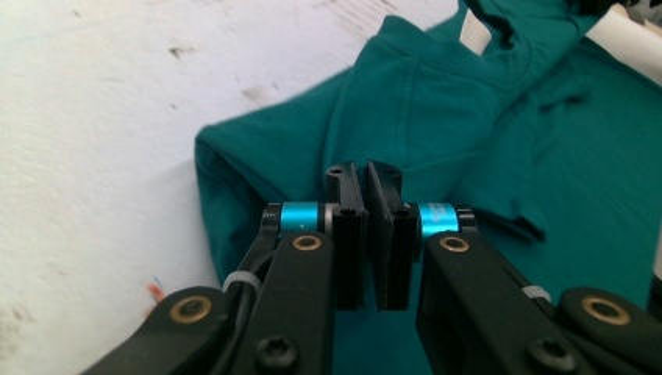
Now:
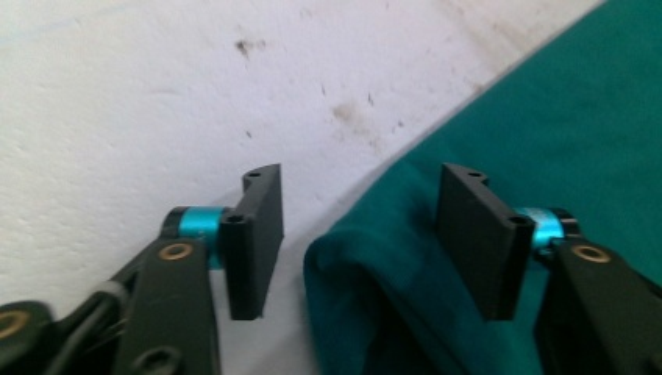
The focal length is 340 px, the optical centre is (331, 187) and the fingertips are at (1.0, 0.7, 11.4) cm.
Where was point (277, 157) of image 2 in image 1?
[195, 120]
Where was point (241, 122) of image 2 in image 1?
[168, 99]
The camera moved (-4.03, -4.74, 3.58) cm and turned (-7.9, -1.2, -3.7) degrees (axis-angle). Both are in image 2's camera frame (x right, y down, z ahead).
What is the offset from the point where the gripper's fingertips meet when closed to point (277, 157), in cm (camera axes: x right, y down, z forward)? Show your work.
In image 1: (195, 120)
Lens distortion: small
With the camera's turn undone = (195, 120) rotated by (7.9, 1.2, 3.7) degrees = (204, 62)
Parallax in y = 62 - 157 = -95 px
Pixels from centre = 62 - 187 = -125 px
Depth = (focal length * move down - pixels from centre * move ahead) / parallax = (340 * (-4.74) - (-125) * 3.58) / (-95) = (-1611.6 - (-447.5)) / (-95) = -1164.1 / (-95) = 12.3 cm
Right of the camera = (x - centre x) * depth / focal length = (277 - 331) * 12.3 / 340 = -2.0 cm
Down from the camera = (y - centre y) * depth / focal length = (157 - 187) * 12.3 / 340 = -1.1 cm
Offset = (right, down, depth) - fingertips = (-2.0, -1.1, 12.3) - (1.0, 0.7, 11.4) = (-3.0, -1.8, 0.9) cm
Is that point where the fingertips would close? maybe
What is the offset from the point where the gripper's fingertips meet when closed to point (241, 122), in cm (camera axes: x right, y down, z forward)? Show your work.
In image 1: (168, 99)
Lens distortion: small
With the camera's turn undone = (168, 99) rotated by (7.9, 1.2, 3.7) degrees = (177, 37)
Parallax in y = 37 - 122 = -85 px
Pixels from centre = 37 - 187 = -150 px
Depth = (focal length * move down - pixels from centre * move ahead) / parallax = (340 * (-4.74) - (-150) * 3.58) / (-85) = (-1611.6 - (-537)) / (-85) = -1074.6 / (-85) = 12.6 cm
Right of the camera = (x - centre x) * depth / focal length = (241 - 331) * 12.6 / 340 = -3.3 cm
Down from the camera = (y - centre y) * depth / focal length = (122 - 187) * 12.6 / 340 = -2.4 cm
Offset = (right, down, depth) - fingertips = (-3.3, -2.4, 12.6) - (1.0, 0.7, 11.4) = (-4.3, -3.1, 1.2) cm
Is that point where the fingertips would close? no
